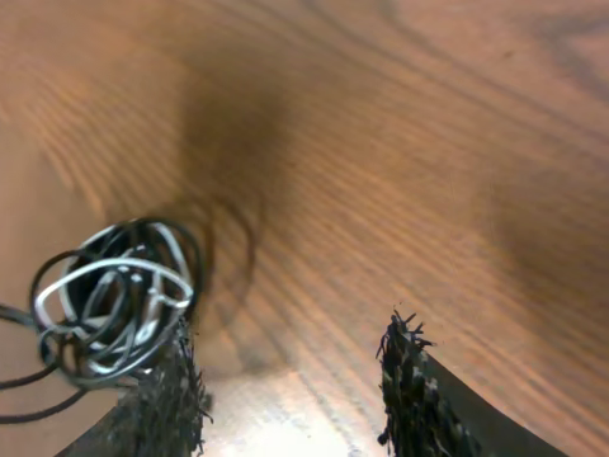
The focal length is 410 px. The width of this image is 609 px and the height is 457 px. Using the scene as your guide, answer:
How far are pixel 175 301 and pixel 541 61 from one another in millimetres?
247

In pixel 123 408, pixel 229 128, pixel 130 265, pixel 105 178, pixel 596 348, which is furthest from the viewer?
pixel 105 178

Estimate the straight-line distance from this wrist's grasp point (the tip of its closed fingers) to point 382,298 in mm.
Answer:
135

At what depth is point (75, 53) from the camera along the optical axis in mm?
407

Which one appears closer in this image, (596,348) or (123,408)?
(123,408)

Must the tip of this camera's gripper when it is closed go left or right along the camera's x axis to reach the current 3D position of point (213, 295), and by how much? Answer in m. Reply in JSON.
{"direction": "left", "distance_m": 0.052}

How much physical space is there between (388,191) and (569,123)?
0.092 m

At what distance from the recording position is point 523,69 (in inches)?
8.93

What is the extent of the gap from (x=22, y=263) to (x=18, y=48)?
0.931 feet

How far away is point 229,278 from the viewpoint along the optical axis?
10.26 inches

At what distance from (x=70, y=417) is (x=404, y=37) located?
0.341 metres

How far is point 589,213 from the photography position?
0.645 feet

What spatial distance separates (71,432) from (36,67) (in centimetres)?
38.0

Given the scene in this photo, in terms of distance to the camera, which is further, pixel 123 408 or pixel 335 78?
pixel 335 78

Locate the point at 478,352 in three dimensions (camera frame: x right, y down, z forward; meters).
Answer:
(0.081, 0.058, 0.197)

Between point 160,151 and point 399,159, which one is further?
point 160,151

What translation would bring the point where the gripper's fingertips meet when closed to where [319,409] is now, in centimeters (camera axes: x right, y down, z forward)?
(1.4, 6.0, 12.2)

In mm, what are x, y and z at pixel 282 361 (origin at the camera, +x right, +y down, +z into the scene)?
(-13, 75, 232)

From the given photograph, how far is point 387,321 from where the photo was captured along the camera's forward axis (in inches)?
8.53

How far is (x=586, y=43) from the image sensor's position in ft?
0.717

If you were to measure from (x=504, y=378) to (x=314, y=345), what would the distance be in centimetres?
9.2

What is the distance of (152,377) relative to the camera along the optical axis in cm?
7.6

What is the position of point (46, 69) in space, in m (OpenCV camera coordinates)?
(-0.278, -0.172, 0.421)

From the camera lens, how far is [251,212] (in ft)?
0.879

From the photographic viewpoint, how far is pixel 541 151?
0.212 metres

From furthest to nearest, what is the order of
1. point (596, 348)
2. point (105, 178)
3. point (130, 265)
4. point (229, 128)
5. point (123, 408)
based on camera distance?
point (105, 178)
point (229, 128)
point (130, 265)
point (596, 348)
point (123, 408)

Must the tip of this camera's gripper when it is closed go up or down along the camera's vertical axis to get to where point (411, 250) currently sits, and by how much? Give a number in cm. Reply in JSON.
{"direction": "up", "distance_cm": 2.3}
